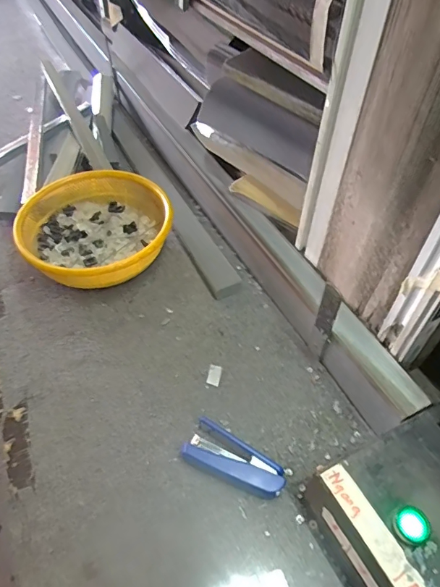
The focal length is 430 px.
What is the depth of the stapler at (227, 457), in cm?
47.6
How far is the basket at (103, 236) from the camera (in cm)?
67.9
